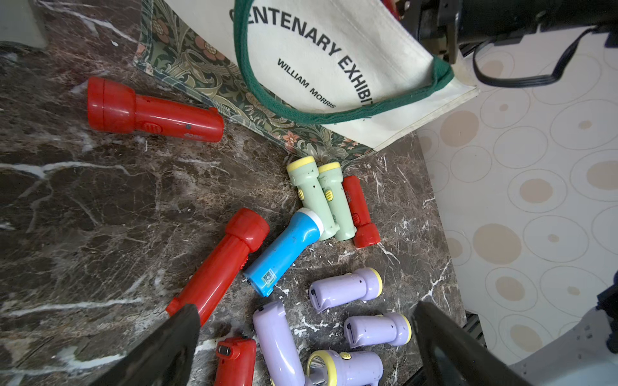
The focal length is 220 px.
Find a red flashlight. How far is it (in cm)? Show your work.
Location: (248, 229)
Opposite edges: (206, 259), (233, 279)
Size in pixels = sqrt((233 - 206)**2 + (279 - 259)**2) = 34 px
Physical size ~ 3.4 cm
Distance from the camera = focal length * physical size / size in pixels = 220 * 3.4 / 34 = 22.0 cm
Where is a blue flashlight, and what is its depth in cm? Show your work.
Location: (303, 231)
Opposite edges: (253, 287), (316, 214)
Size in pixels = sqrt((316 - 253)**2 + (287 - 214)**2) = 96 px
Physical size ~ 11.5 cm
Distance from the camera = focal length * physical size / size in pixels = 220 * 11.5 / 96 = 26.4 cm
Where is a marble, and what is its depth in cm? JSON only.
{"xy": [119, 208], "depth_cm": 21.3}
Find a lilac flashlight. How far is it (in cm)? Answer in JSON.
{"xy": [333, 291], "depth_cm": 29.9}
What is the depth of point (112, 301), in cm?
19.3
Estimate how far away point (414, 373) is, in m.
0.41
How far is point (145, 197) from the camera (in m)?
0.23
